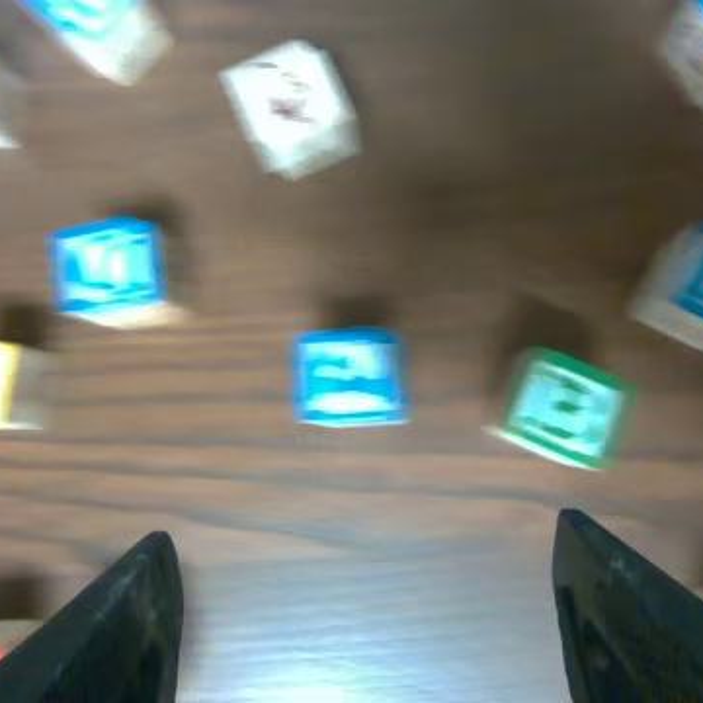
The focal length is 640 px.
Question: Give me the side offset to the green-lettered block seen at (571, 399), measured from the fingertips.
Answer: right 2.7 in

Question: Along the approach direction, how far is the green-lettered block seen at (571, 399) past the fingertips?
Answer: 4.1 in

